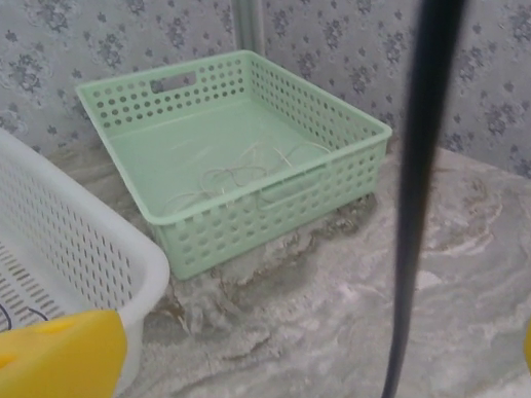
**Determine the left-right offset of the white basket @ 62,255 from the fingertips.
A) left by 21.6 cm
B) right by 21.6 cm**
A)

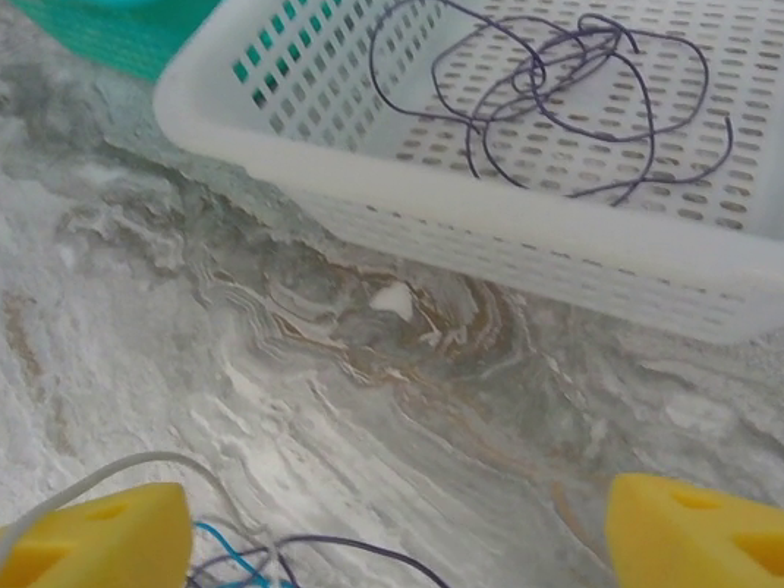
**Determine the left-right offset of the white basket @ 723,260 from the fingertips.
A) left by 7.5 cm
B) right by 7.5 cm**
B)

